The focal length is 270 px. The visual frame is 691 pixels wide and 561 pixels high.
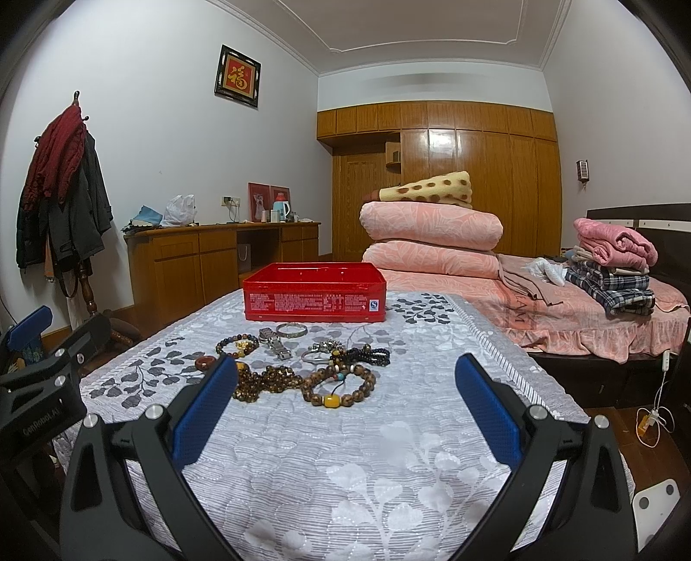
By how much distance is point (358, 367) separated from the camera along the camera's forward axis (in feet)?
0.928

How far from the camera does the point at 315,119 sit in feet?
11.620

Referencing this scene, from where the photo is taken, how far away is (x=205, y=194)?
2.071m

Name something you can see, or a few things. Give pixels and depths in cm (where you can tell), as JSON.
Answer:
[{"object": "wooden bracelet", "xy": [339, 386]}, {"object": "red tin", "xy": [314, 291], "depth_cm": 42.7}]

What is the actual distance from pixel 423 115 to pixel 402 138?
0.490m

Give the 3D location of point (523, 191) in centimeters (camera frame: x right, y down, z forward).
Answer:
(231.0, -119.7, 276.2)

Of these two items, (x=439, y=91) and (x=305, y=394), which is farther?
(x=439, y=91)

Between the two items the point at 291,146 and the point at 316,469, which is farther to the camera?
the point at 291,146

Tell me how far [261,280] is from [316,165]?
3693 millimetres

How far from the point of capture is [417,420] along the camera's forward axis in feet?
0.666

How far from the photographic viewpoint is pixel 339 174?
4178mm

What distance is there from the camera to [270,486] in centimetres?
13.0

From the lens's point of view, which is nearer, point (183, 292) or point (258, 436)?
point (258, 436)

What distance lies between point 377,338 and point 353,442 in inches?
8.35

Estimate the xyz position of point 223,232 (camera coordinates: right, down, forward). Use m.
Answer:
(-0.929, -0.380, 1.824)

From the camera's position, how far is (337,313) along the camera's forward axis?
0.436m

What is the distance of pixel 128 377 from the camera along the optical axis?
21.8 centimetres

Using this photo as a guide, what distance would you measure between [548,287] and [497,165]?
279.9cm
